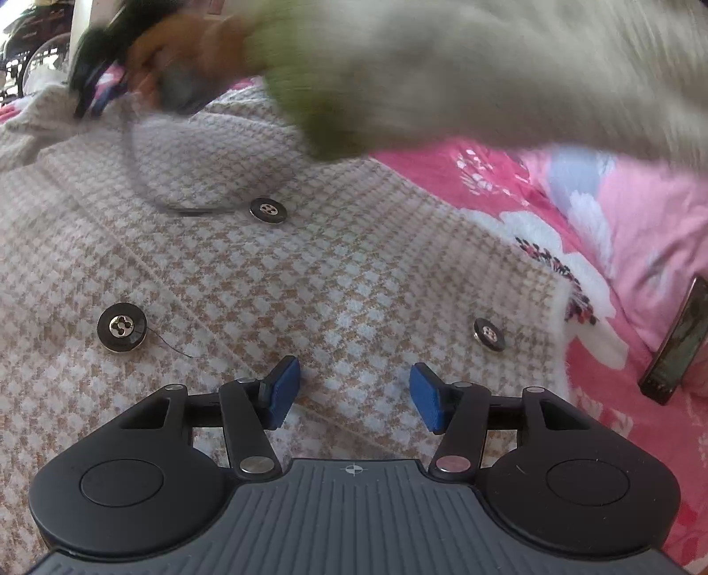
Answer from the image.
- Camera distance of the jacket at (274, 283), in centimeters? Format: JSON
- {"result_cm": 18.0}
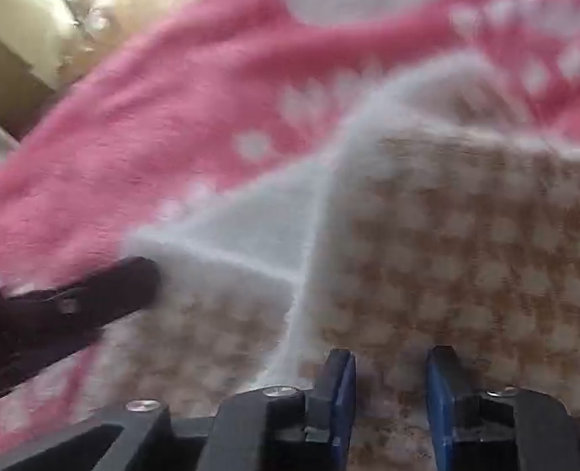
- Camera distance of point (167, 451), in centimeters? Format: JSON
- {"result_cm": 8.6}
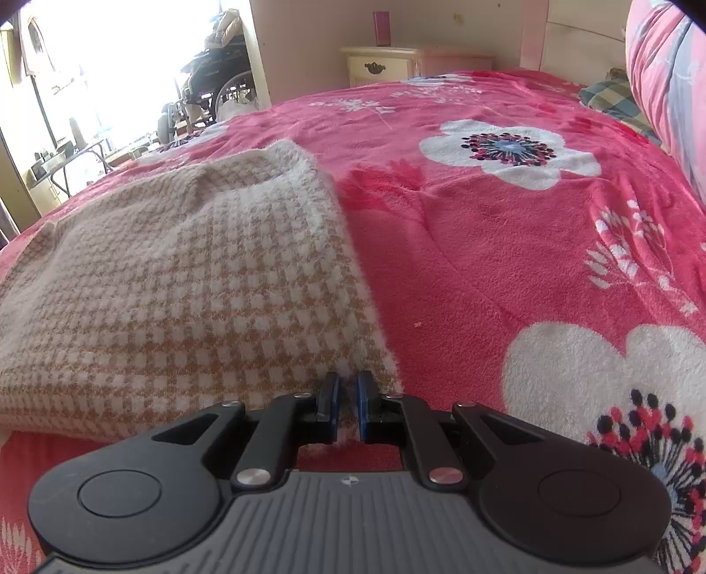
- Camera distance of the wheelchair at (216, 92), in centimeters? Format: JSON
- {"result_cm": 154.2}
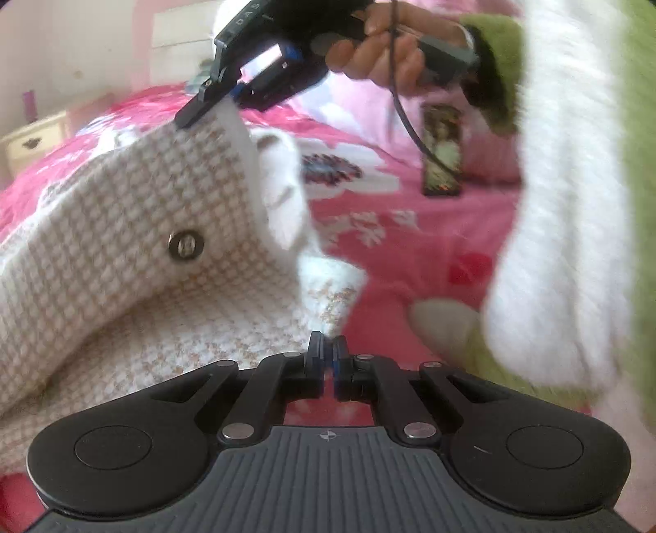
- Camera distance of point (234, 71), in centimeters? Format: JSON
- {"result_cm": 19.5}
